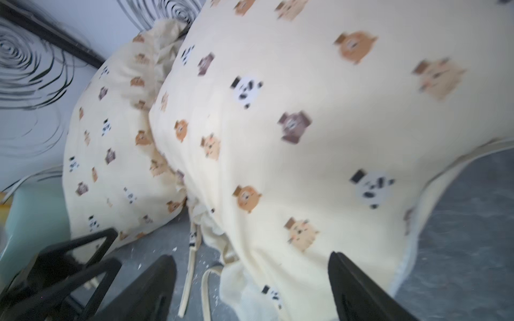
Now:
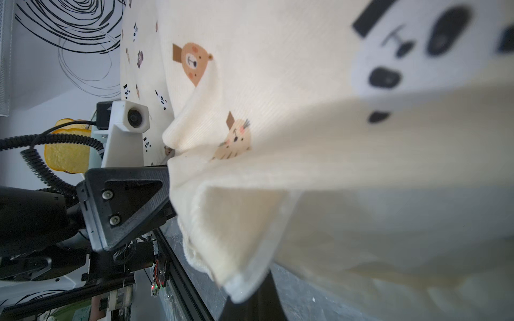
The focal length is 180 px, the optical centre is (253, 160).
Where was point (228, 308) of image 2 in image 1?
on the gripper
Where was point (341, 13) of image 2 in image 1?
[288, 211]
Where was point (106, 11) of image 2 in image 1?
[40, 69]
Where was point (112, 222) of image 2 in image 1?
moved
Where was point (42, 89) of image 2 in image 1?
out of view
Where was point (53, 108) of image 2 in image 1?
out of view
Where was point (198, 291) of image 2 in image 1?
out of view
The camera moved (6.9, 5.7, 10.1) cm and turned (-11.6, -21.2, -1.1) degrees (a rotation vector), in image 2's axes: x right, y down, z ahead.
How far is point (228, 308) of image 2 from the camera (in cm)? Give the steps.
Match in image 1: it moves with the camera, so can't triangulate
Depth by eye ≈ 6.1 cm
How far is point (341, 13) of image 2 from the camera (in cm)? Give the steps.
Match in image 1: (288, 211)
Lens distortion: small, but non-square pixels can throw off triangulation
Depth by eye ≈ 5.7 cm
